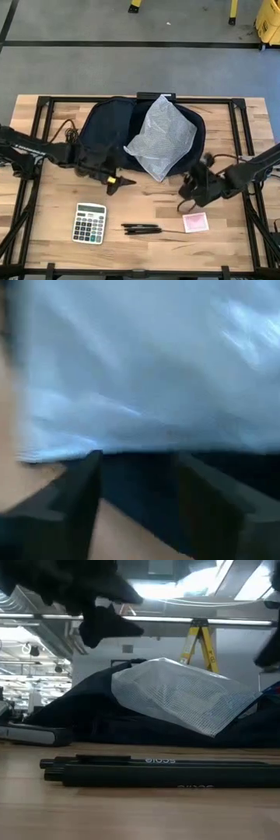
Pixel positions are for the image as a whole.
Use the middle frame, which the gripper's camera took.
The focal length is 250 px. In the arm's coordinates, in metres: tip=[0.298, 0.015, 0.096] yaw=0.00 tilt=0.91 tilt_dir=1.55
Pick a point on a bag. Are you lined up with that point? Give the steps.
Bag: pixel (180, 365)
Spot straight below the gripper: (125, 513)
Error right in the image ≈ 0.027 m
Error up in the image ≈ 0.061 m
Image right, in the arm's axes = (cos(yaw), sin(yaw)) = (cos(0.00), sin(0.00)) = (1.000, 0.000)
Image up, in the arm's axes = (-sin(yaw), cos(yaw)) = (0.000, 1.000)
Move = error right · image right + error up · image up = 0.027 · (1.000, 0.000) + 0.061 · (0.000, 1.000) = (0.027, 0.061) m
Target = tip + move = (0.298, 0.015) + (0.027, 0.061) = (0.325, 0.076) m
Length of the move = √(0.027² + 0.061²) = 0.067 m
Lined up (within 0.02 m)? 0.067 ≥ 0.02, so no
